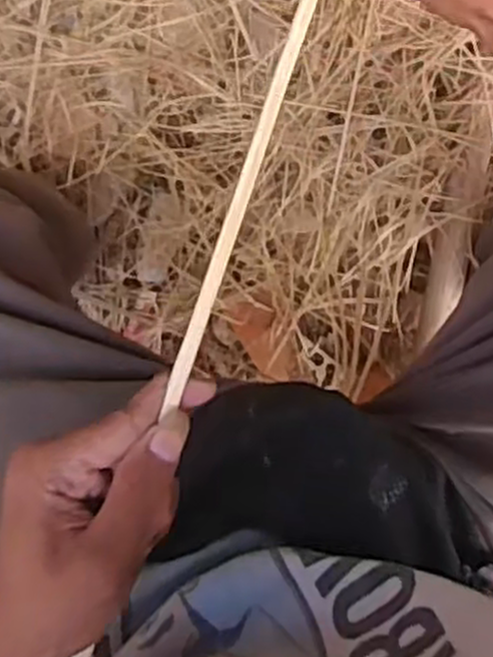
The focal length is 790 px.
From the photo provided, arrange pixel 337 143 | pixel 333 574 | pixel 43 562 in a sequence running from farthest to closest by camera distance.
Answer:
pixel 337 143
pixel 333 574
pixel 43 562

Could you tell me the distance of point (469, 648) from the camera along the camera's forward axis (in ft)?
1.31

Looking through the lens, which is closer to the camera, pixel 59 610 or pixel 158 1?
pixel 59 610

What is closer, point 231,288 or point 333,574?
point 333,574

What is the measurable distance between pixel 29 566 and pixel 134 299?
573mm

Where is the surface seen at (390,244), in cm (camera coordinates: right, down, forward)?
(15.7, -9.3, 85.1)

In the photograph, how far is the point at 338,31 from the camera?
0.82 metres

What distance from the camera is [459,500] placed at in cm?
55.0

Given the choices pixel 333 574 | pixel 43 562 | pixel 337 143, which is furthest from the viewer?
pixel 337 143

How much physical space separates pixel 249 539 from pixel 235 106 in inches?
19.70

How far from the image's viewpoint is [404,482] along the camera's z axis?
0.51 meters

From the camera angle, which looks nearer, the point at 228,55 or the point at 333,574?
the point at 333,574

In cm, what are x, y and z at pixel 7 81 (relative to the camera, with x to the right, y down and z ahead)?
(-27.2, -28.4, 89.4)

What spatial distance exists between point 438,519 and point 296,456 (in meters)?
0.10

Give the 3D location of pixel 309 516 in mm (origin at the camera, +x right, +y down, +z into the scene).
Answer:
(40, 110, 507)

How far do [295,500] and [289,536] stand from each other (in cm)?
2.0

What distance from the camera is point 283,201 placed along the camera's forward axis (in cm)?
87.0

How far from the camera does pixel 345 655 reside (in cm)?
43.9

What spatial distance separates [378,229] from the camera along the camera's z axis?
2.785ft

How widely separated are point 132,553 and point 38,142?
0.65 metres

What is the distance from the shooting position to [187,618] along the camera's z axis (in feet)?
1.56

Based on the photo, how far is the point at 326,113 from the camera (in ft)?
2.75

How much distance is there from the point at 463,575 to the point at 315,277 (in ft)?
1.38
